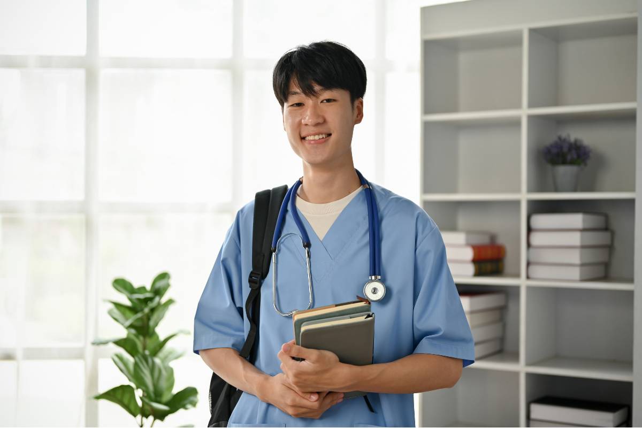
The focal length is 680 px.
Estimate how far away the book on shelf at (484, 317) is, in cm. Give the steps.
Edges: (467, 320), (502, 314)
Physical size ≈ 15.1 cm
Size in the image = √((502 − 467)² + (320 − 314)²) = 36 px
Depth = focal length × physical size ÷ size in the image = 680 × 15.1 ÷ 36 = 285.2 cm
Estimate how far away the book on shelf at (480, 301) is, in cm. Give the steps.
Edges: (461, 303), (506, 300)
Physical size ≈ 19.0 cm
Size in the image = √((506 − 461)² + (303 − 300)²) = 45 px
Depth = focal length × physical size ÷ size in the image = 680 × 19.0 ÷ 45 = 287.1 cm
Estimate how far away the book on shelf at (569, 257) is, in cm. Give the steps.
Edges: (527, 256), (609, 256)
Physical size ≈ 32.1 cm
Size in the image = 609 − 527 = 82 px
Depth = focal length × physical size ÷ size in the image = 680 × 32.1 ÷ 82 = 266.2 cm
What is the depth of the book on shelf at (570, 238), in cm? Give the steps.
Edges: (528, 239), (612, 238)
Physical size ≈ 32.9 cm
Size in the image = √((612 − 528)² + (239 − 238)²) = 84 px
Depth = focal length × physical size ÷ size in the image = 680 × 32.9 ÷ 84 = 266.3 cm
